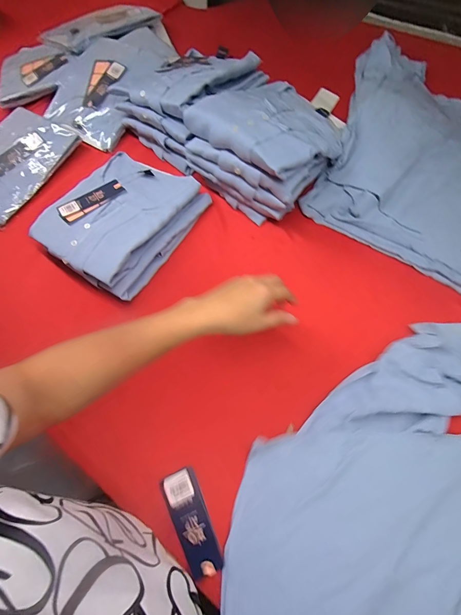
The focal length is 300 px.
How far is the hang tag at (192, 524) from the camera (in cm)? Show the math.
Edge pixels: (175, 472), (210, 575)
True size ≈ 14.2 cm
Apparent size = √((210 − 175)² + (575 − 472)²) = 109 px
Depth = focal length × true size ÷ apparent size = 300 × 14.2 ÷ 109 = 39.1 cm
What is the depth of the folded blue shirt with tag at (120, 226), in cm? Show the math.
Edge pixels: (182, 176), (95, 287)
True size ≈ 26.0 cm
Apparent size = √((182 − 95)² + (287 − 176)²) = 141 px
Depth = focal length × true size ÷ apparent size = 300 × 26.0 ÷ 141 = 55.3 cm
